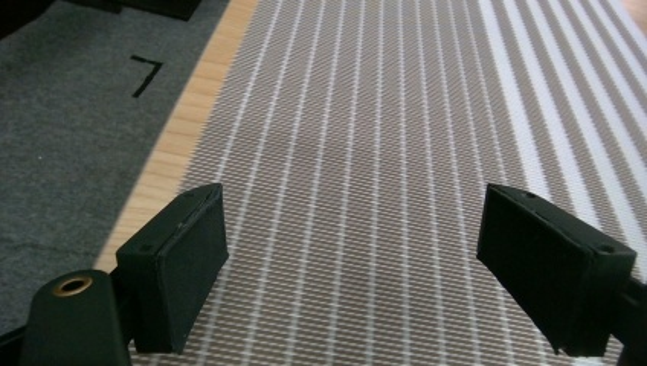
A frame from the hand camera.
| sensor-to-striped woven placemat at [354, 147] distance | 15.1 centimetres |
